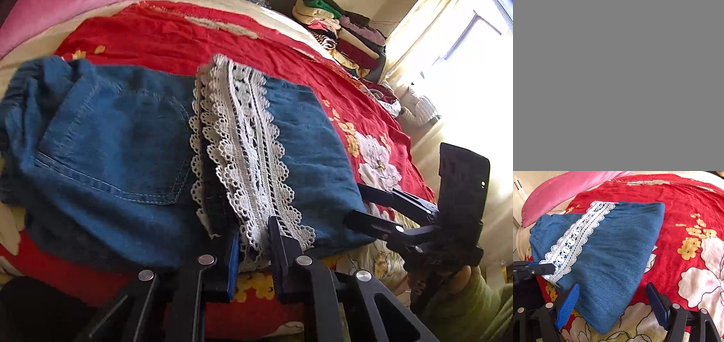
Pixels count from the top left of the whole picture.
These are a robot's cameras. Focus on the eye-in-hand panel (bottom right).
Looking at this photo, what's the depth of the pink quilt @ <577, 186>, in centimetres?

I'd say 58.4 centimetres.

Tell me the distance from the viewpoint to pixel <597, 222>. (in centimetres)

19.3 centimetres from the camera.

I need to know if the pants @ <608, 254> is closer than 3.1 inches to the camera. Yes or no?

No

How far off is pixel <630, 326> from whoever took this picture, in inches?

Approximately 3.7 inches.

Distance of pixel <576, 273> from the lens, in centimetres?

Estimated at 14.6 centimetres.

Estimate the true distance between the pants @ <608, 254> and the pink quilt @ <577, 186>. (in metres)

Approximately 0.699 metres.

